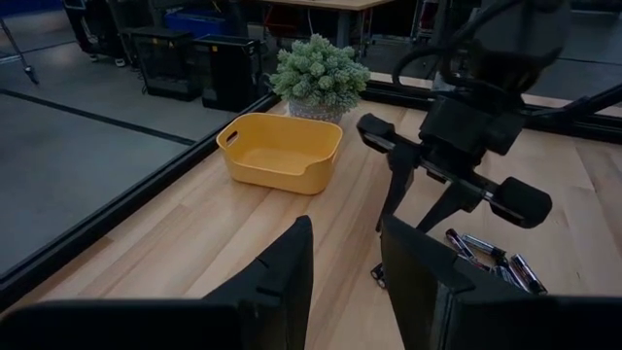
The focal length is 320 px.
<question>Depth of the yellow tray at <279, 147> from the viewer?</question>
<answer>It's 19 in away.</answer>
<question>Would the plant at <318, 79> go between two walls 2 in apart? True or false?</question>
<answer>False.</answer>
<question>Need depth of the black-and-copper Duracell battery at <517, 261> from the camera.</question>
<answer>The black-and-copper Duracell battery at <517, 261> sits about 12 in away.</answer>
